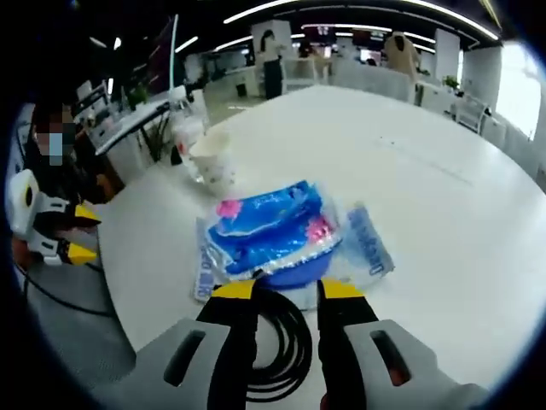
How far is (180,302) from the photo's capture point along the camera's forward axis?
0.161 metres

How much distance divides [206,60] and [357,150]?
502.7 centimetres

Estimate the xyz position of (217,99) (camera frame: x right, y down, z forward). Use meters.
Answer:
(-1.662, -2.694, 4.078)

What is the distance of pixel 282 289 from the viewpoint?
0.162 meters

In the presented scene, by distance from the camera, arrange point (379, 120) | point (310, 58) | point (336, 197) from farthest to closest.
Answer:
point (310, 58), point (379, 120), point (336, 197)

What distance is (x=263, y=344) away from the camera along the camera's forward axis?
0.128m

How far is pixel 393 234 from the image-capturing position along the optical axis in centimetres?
19.4

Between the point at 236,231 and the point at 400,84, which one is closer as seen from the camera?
the point at 236,231

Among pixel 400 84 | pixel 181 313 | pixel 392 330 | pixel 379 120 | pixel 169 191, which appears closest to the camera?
pixel 392 330

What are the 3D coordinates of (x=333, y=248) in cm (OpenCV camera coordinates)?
(5.5, 5.1, 18.0)

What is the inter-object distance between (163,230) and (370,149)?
412 mm

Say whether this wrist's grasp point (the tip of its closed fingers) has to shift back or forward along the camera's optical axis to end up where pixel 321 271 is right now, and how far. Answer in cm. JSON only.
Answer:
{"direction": "forward", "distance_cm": 4.0}

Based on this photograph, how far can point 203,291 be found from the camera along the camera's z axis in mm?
158

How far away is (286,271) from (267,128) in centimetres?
38.3

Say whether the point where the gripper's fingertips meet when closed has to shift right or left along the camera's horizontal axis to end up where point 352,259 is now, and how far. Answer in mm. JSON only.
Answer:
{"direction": "right", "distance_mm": 62}

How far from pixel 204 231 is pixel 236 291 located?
129 millimetres

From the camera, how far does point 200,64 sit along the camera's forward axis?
335.5cm

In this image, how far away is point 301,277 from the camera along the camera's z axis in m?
0.166

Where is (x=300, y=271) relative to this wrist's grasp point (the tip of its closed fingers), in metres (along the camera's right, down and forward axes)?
(0.009, 0.014, 0.042)

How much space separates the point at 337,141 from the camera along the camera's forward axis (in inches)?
14.35

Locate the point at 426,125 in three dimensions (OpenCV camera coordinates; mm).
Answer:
(501, -257, 432)

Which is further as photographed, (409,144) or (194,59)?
(194,59)

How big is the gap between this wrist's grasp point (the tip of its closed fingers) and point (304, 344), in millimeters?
66

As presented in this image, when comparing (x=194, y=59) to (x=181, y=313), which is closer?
(x=181, y=313)

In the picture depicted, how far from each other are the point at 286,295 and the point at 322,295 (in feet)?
0.284

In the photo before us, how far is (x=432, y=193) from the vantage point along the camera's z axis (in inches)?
9.06

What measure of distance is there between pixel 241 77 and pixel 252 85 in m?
0.456
